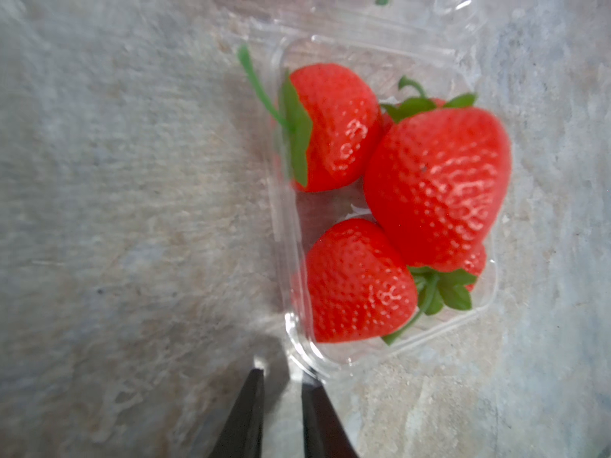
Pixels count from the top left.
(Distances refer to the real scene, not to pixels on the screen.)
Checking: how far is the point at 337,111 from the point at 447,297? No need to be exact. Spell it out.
Eight centimetres.
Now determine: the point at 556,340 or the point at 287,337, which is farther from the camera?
The point at 556,340.
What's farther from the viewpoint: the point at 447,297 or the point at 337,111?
The point at 447,297.
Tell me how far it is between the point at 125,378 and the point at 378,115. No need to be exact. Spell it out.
Twelve centimetres.
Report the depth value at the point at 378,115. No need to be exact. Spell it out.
Ten centimetres.
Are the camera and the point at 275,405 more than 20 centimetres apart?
No.
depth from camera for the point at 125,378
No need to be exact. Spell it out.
Eight centimetres.
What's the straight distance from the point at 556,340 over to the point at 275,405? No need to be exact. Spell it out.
Twenty-three centimetres.
